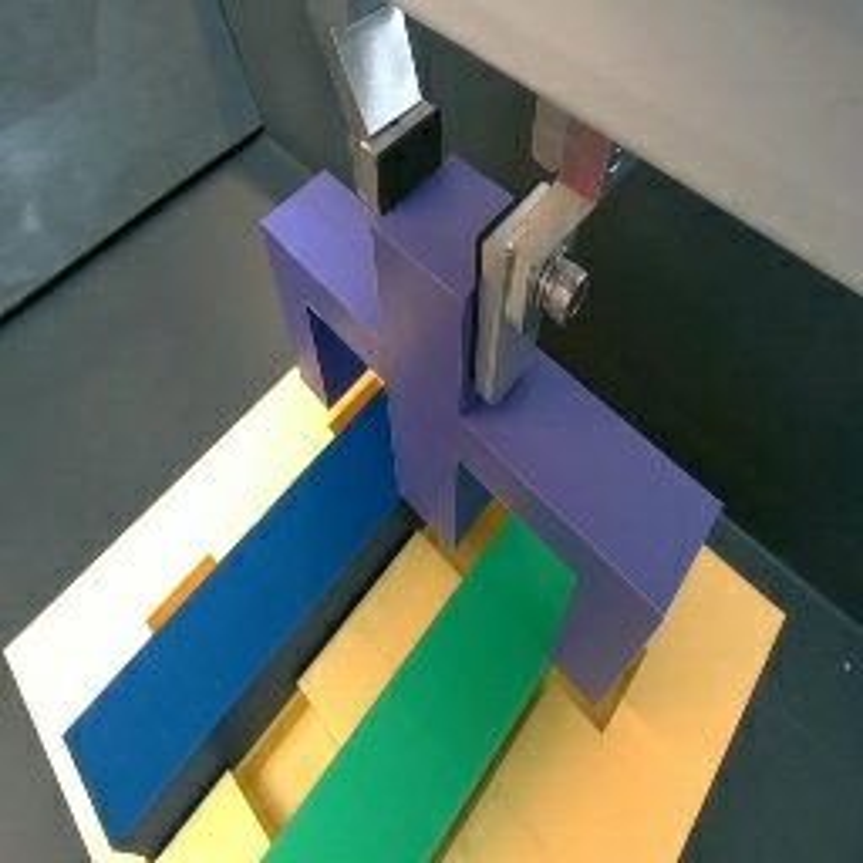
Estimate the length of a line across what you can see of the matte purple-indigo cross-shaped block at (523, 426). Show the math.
Real size ≈ 15.4 cm
Opposite edges: (315, 181), (669, 597)
Apparent size = sqrt((669 - 315)^2 + (597 - 181)^2) = 546 px
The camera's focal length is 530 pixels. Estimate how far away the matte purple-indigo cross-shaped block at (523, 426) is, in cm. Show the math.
Depth = focal length * real size / apparent size = 530 * 15.4 / 546 = 14.9 cm
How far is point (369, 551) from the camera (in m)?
0.212
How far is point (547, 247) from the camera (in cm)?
10.6
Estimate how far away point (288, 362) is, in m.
0.352
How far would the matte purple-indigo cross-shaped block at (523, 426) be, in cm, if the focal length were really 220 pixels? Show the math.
Depth = focal length * real size / apparent size = 220 * 15.4 / 546 = 6.2 cm
